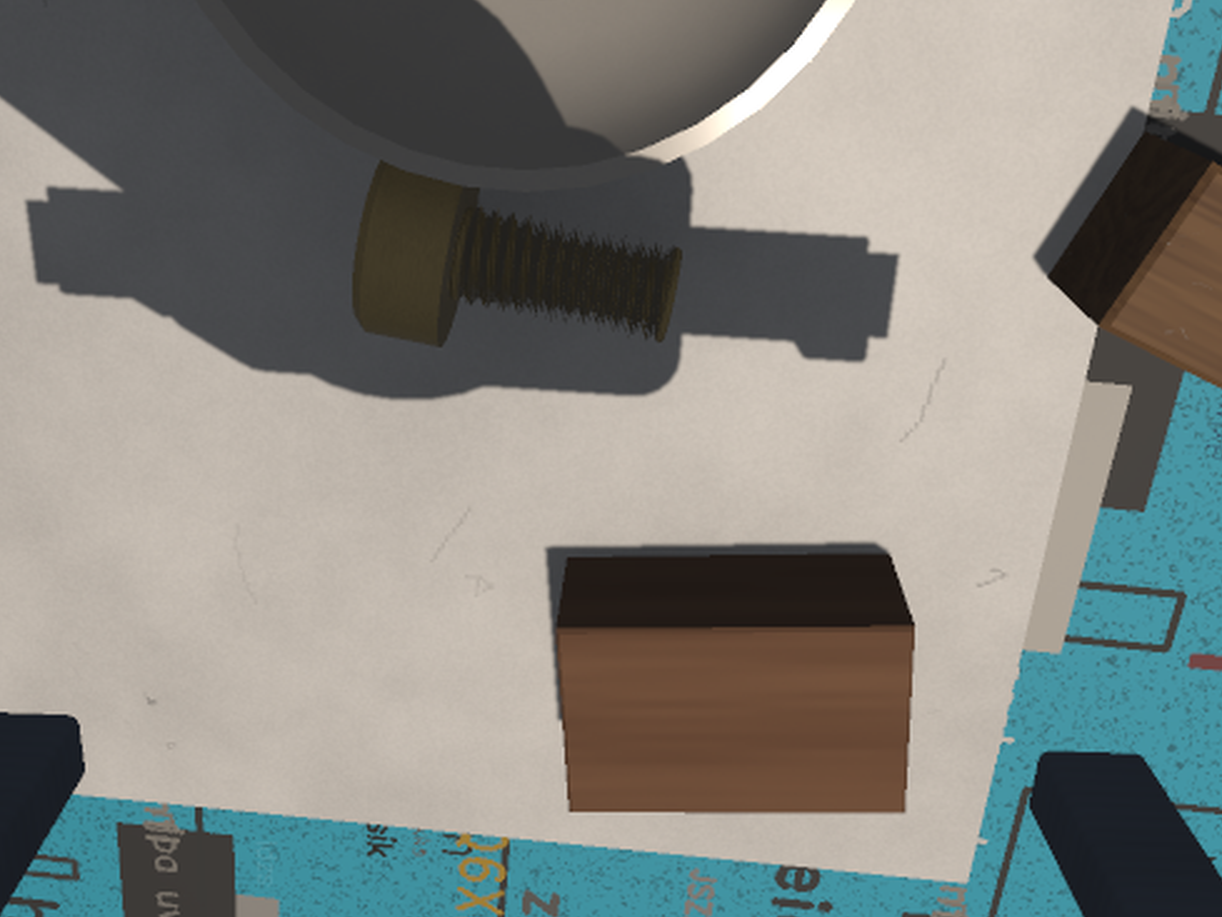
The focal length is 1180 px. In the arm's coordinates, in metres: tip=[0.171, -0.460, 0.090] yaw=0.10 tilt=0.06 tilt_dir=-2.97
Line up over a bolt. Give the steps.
Bolt: at (493, 258)
Spot straight below the gripper: (608, 379)
Offset right in the picture ≈ -0.017 m
Offset up in the picture ≈ 0.027 m
Picture right, in the arm's axes = (cos(yaw), sin(yaw)) = (cos(0.10), sin(0.10)) = (0.995, 0.100)
Picture up, in the arm's axes = (-sin(yaw), cos(yaw)) = (-0.100, 0.995)
Move = offset right × picture right + offset up × picture up = -0.017 × (0.995, 0.100) + 0.027 × (-0.100, 0.995) = (-0.020, 0.025) m
Goal = tip + move = (0.171, -0.460) + (-0.020, 0.025) = (0.151, -0.435) m
Distance to move = √((-0.020)² + 0.025²) = 0.032 m
Already lined up (within 0.02 m)? 0.032 ≥ 0.02, so no
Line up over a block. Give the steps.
Block: at (735, 683)
Spot straight below the gripper: (608, 379)
Offset right in the picture ≈ 0.025 m
Offset up in the picture ≈ -0.044 m
Picture right, in the arm's axes = (cos(yaw), sin(yaw)) = (cos(0.10), sin(0.10)) = (0.995, 0.100)
Picture up, in the arm's axes = (-sin(yaw), cos(yaw)) = (-0.100, 0.995)
Move = offset right × picture right + offset up × picture up = 0.025 × (0.995, 0.100) + (-0.044) × (-0.100, 0.995) = (0.029, -0.041) m
Goal = tip + move = (0.171, -0.460) + (0.029, -0.041) = (0.200, -0.501) m
Distance to move = √(0.029² + (-0.041)²) = 0.050 m
Already lined up (within 0.02 m)? 0.050 ≥ 0.02, so no
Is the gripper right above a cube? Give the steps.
Cube: at (1205, 268)
Spot straight below the gripper: (608, 379)
Offset right in the picture ≈ 0.084 m
Offset up in the picture ≈ 0.033 m
Picture right, in the arm's axes = (cos(yaw), sin(yaw)) = (cos(0.10), sin(0.10)) = (0.995, 0.100)
Picture up, in the arm's axes = (-sin(yaw), cos(yaw)) = (-0.100, 0.995)
Move = offset right × picture right + offset up × picture up = 0.084 × (0.995, 0.100) + 0.033 × (-0.100, 0.995) = (0.080, 0.041) m
Goal = tip + move = (0.171, -0.460) + (0.080, 0.041) = (0.251, -0.419) m
Distance to move = √(0.080² + 0.041²) = 0.090 m
Lined up (within 0.02 m)? 0.090 ≥ 0.02, so no
